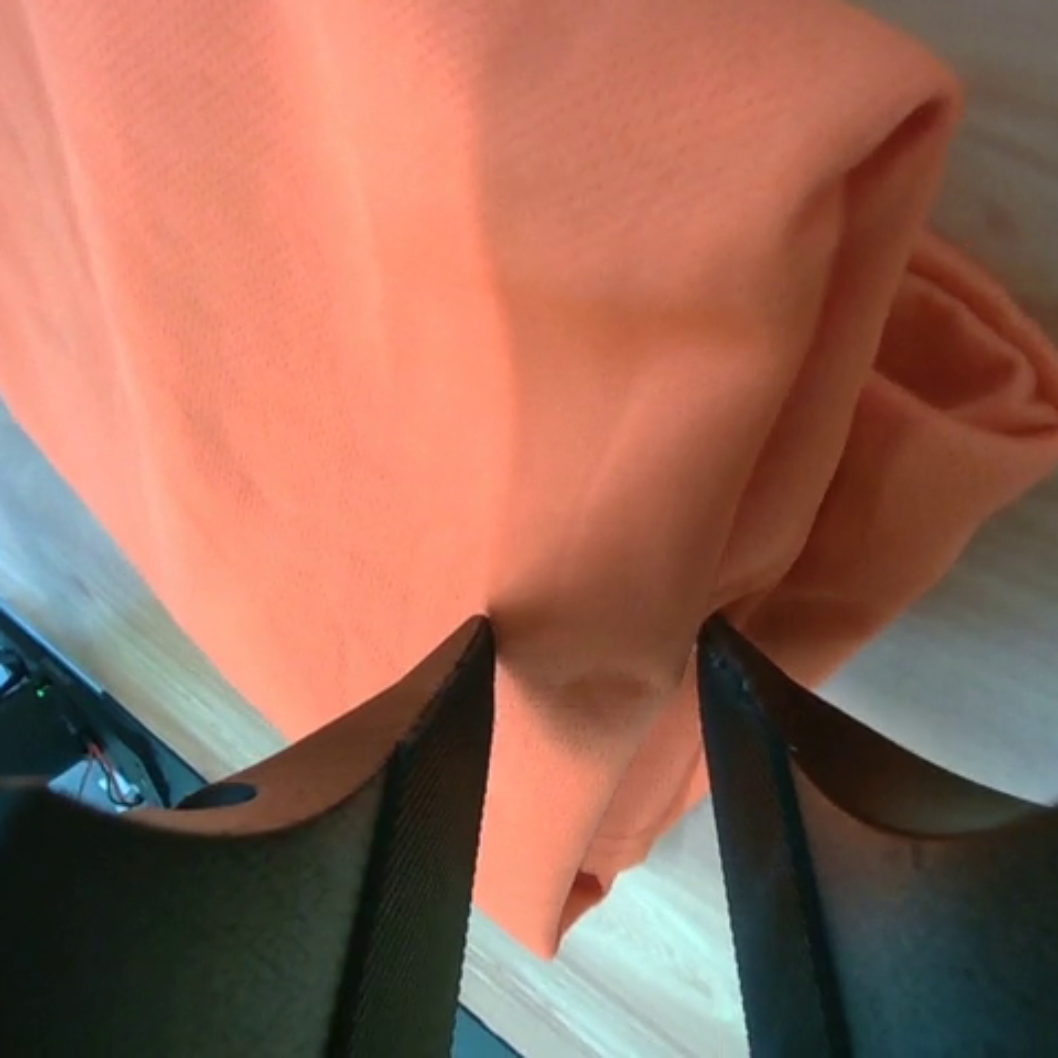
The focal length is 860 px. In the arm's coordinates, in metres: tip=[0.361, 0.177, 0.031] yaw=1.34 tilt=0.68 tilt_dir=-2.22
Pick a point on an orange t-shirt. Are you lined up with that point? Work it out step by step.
Orange t-shirt: at (408, 318)
Spot straight below the gripper: (596, 642)
Offset right in the picture: about -0.035 m
Offset up in the picture: about 0.052 m
Picture right, in the arm's axes = (cos(yaw), sin(yaw)) = (cos(1.34), sin(1.34)) = (0.229, 0.973)
Picture up, in the arm's axes = (-sin(yaw), cos(yaw)) = (-0.973, 0.229)
Move = offset right * picture right + offset up * picture up = -0.035 * (0.229, 0.973) + 0.052 * (-0.973, 0.229) = (-0.059, -0.022) m
Goal = tip + move = (0.361, 0.177) + (-0.059, -0.022) = (0.302, 0.155) m
Length of the move = sqrt((-0.059)^2 + (-0.022)^2) = 0.063 m
Lined up (within 0.02 m)? 0.063 >= 0.02, so no
